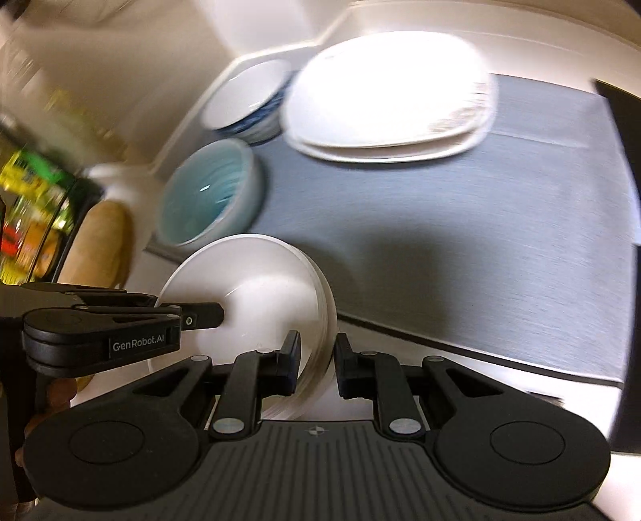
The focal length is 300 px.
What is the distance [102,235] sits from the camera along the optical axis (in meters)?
0.399

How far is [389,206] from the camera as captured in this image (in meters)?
0.238

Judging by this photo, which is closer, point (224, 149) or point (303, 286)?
point (303, 286)

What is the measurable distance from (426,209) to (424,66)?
0.584ft

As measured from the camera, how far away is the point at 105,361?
96 millimetres

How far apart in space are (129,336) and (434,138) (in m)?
0.229

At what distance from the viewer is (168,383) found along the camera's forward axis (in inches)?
2.95

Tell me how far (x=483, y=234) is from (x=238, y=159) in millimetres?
230

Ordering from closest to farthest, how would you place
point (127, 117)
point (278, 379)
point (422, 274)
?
point (278, 379), point (422, 274), point (127, 117)

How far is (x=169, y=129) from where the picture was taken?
334mm

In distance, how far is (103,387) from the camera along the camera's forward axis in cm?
29.8

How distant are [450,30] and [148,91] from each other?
429mm

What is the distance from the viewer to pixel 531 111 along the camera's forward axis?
212 mm

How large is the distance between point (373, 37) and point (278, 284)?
1.039ft

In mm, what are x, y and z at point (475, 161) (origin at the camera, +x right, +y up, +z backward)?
(133, 93, -222)

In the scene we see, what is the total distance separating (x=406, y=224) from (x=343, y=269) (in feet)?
0.198

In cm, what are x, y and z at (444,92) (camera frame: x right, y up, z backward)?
(12.0, 17.2, -23.7)

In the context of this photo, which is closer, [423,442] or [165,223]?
[423,442]

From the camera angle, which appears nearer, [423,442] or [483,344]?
[423,442]

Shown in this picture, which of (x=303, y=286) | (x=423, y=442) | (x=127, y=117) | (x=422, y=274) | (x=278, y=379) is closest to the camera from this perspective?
(x=423, y=442)

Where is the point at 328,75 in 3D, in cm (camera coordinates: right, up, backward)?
(0.9, 22.0, -29.0)

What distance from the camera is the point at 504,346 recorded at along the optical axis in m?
0.167

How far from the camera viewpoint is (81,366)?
8.5 cm
